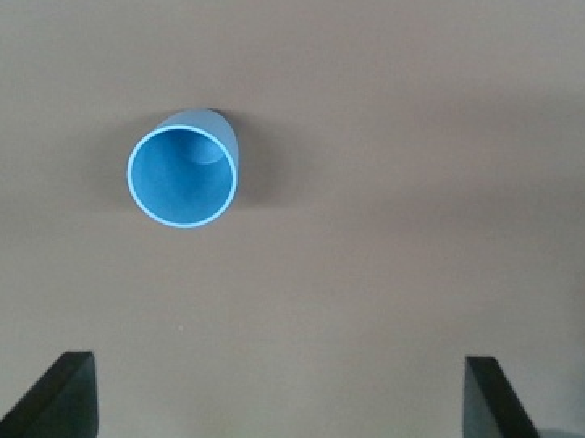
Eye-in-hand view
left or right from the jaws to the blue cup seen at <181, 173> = left
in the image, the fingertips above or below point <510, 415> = above
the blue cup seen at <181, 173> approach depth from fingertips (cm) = 36.7
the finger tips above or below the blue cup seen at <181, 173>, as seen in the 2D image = below
